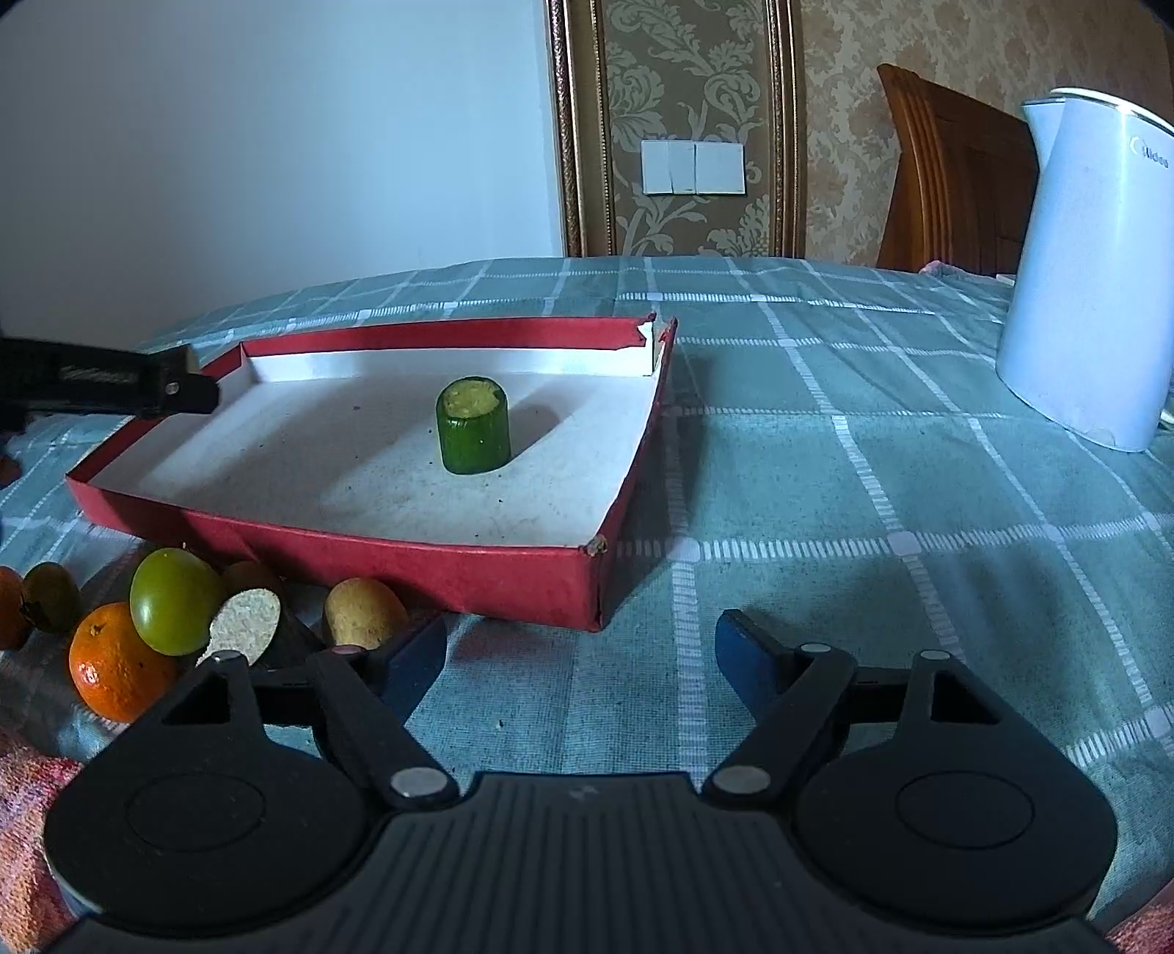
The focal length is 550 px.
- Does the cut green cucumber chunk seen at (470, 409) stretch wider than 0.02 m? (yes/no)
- yes
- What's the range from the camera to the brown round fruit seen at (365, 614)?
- Roughly 15 cm.
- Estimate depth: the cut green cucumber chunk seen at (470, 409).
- It's 24 cm away.
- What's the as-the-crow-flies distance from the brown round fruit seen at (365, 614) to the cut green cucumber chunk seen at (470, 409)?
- They're about 11 cm apart.
